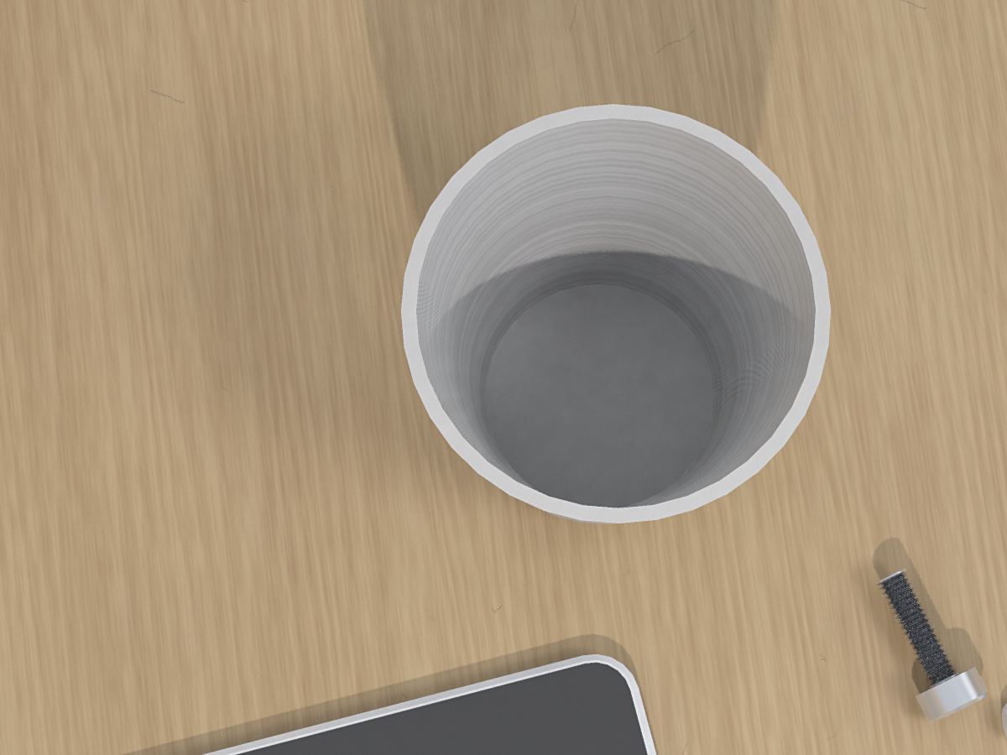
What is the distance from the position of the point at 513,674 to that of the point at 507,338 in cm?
7.9

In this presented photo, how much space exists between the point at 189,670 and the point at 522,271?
4.76 inches

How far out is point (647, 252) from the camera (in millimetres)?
561

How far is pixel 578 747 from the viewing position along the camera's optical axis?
0.560 m

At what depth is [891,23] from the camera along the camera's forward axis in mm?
601

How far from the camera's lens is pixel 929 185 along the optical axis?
0.593 metres

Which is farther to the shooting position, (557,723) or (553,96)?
(553,96)

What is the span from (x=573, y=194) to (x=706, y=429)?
0.076m

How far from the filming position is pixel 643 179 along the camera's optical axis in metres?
0.525

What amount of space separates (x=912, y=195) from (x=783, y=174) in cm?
3.1

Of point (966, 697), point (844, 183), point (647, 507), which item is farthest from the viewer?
point (844, 183)

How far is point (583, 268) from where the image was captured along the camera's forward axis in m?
0.574

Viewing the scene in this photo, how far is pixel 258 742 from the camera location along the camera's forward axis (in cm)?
56.1

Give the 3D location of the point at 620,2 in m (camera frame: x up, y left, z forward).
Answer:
(0.092, -0.029, 0.603)

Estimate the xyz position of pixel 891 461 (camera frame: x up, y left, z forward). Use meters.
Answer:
(-0.020, -0.091, 0.580)

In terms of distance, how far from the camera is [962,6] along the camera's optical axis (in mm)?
602

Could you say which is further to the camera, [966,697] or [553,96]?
[553,96]
